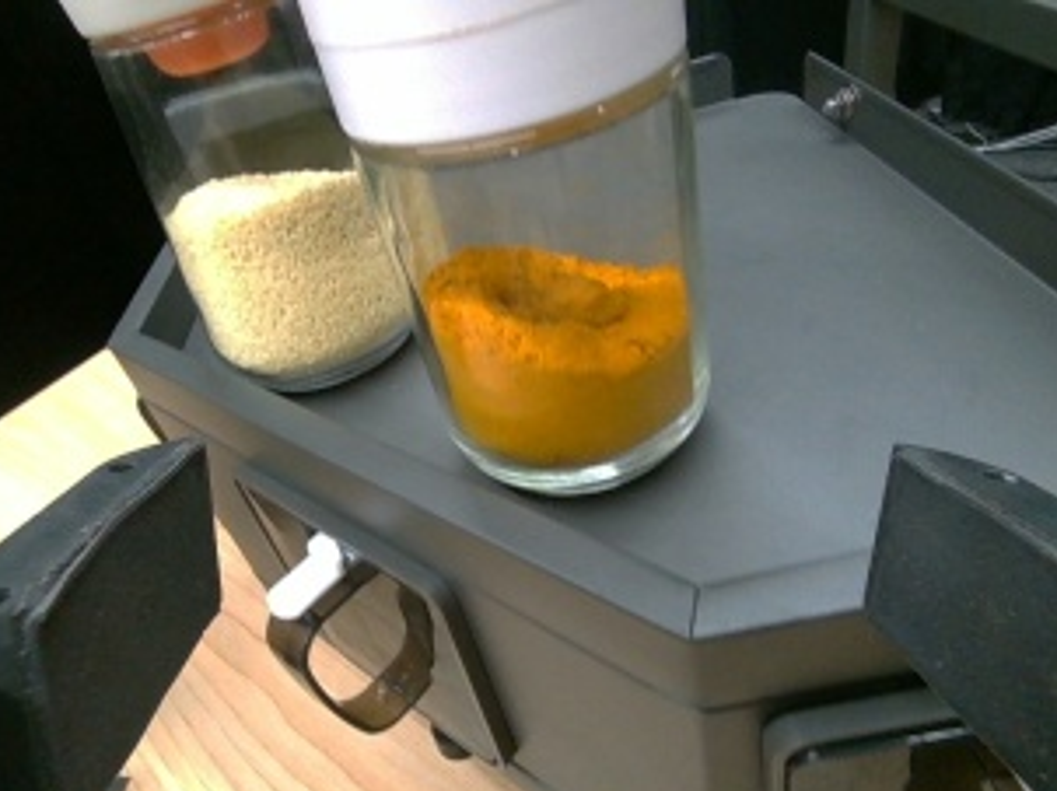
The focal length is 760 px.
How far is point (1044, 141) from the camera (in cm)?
184.4
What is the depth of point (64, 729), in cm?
6.4
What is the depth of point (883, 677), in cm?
11.2
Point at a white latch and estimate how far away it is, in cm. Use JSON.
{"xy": [309, 582], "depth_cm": 18.5}
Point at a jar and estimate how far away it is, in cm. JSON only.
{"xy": [516, 103], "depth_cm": 11.4}
